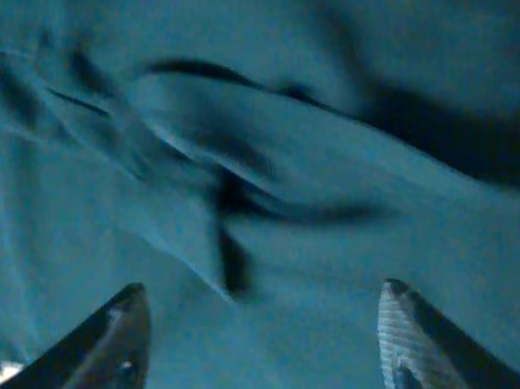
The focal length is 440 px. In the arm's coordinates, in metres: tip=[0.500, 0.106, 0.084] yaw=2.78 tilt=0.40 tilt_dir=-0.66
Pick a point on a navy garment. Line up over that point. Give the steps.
Navy garment: at (240, 109)
Spot straight below the gripper: (352, 174)
Offset right in the image ≈ -0.048 m
Offset up in the image ≈ 0.022 m
Image right, in the arm's axes = (cos(yaw), sin(yaw)) = (cos(2.78), sin(2.78)) = (-0.935, 0.354)
Image up, in the arm's axes = (-sin(yaw), cos(yaw)) = (-0.354, -0.935)
Move = offset right × image right + offset up × image up = -0.048 × (-0.935, 0.354) + 0.022 × (-0.354, -0.935) = (0.037, -0.038) m
Goal = tip + move = (0.500, 0.106) + (0.037, -0.038) = (0.537, 0.068) m
Length of the move = √(0.037² + (-0.038)²) = 0.053 m
Lined up to begin with (within 0.02 m)? 0.053 ≥ 0.02, so no
